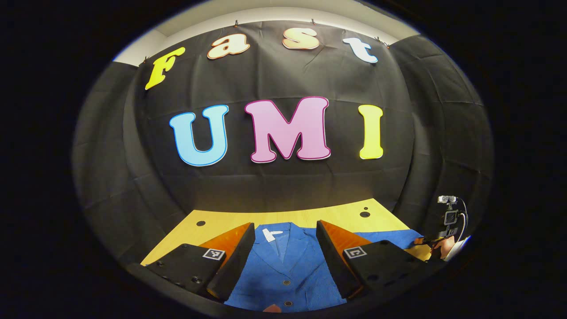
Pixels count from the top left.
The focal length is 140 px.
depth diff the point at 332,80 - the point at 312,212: -16.5 cm
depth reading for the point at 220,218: 67.1 cm
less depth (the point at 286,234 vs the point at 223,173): the point at 286,234
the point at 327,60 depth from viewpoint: 48.1 cm
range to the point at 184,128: 55.5 cm
